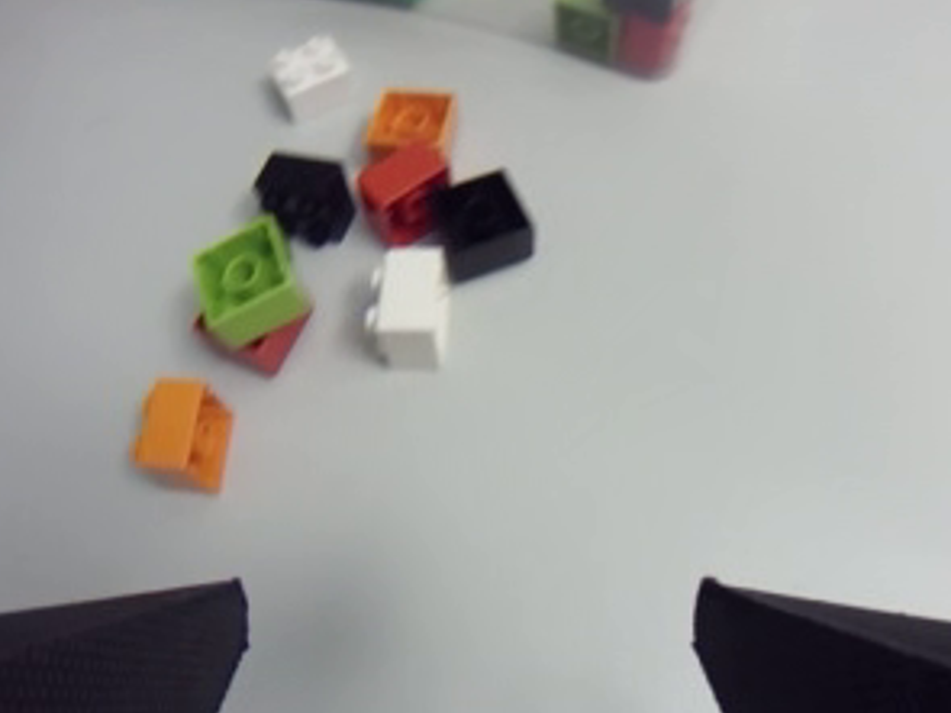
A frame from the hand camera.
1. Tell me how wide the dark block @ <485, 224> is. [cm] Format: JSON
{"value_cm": 3.1}
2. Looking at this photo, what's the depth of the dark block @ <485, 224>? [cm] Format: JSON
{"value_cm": 26.2}
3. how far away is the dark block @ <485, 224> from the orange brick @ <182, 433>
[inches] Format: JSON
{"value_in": 5.1}
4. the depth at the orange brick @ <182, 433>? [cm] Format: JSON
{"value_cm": 22.8}
